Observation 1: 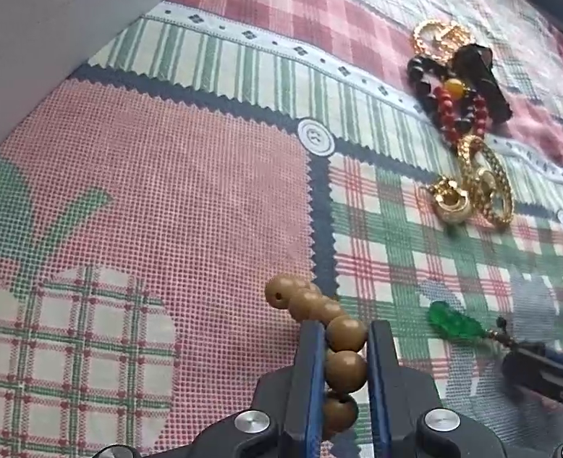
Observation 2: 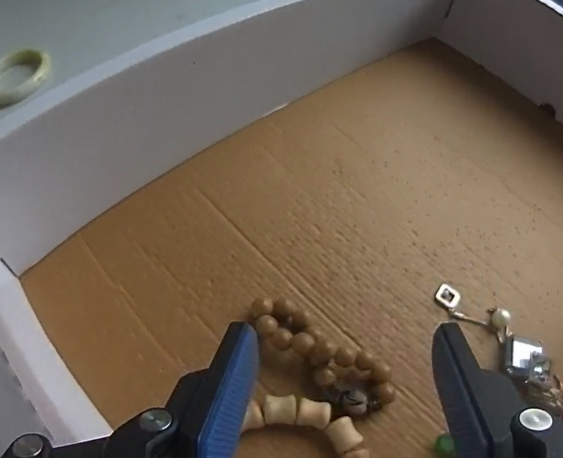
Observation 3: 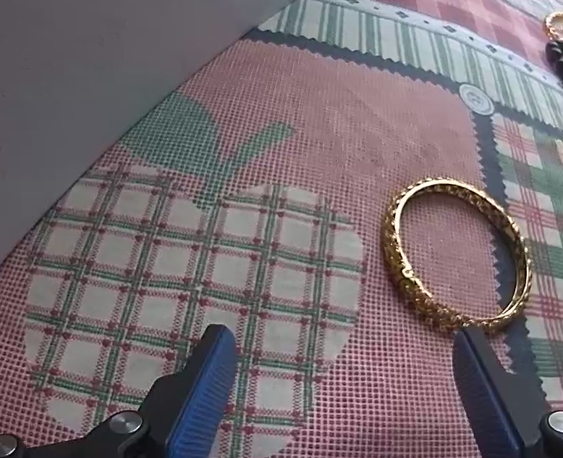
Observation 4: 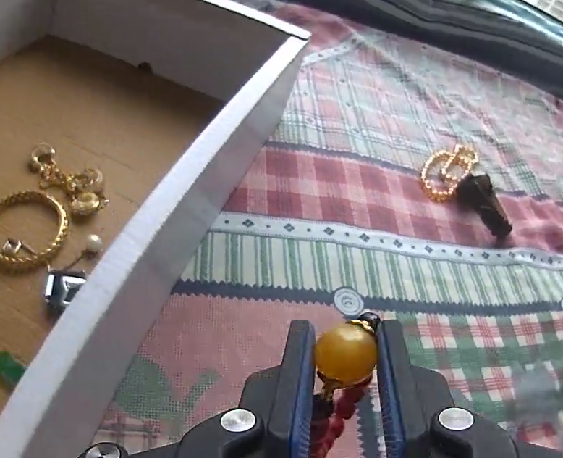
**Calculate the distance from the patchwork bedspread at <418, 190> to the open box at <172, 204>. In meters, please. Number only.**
0.299

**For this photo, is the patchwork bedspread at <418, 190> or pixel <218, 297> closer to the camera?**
pixel <218, 297>

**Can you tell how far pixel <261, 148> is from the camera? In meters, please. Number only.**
0.418

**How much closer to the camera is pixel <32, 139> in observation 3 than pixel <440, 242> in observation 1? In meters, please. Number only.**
0.133

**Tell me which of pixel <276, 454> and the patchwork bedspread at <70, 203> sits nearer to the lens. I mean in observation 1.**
pixel <276, 454>

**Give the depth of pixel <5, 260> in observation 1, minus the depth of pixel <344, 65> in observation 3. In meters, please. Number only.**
-0.074

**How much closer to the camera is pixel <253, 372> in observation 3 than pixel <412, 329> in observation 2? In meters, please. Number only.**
0.117

